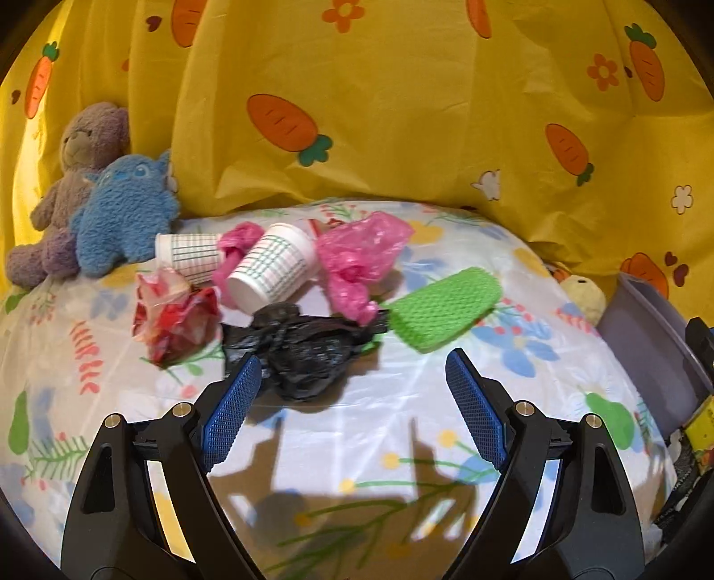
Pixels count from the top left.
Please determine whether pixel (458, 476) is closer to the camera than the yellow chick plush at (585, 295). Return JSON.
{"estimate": true}
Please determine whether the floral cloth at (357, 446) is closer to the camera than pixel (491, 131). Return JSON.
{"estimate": true}
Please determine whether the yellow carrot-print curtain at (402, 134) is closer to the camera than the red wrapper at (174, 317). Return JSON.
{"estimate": false}
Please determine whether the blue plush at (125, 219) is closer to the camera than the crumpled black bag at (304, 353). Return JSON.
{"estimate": false}
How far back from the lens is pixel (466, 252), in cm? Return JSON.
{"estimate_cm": 34.7}
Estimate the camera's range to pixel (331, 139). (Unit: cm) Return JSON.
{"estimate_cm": 40.8}
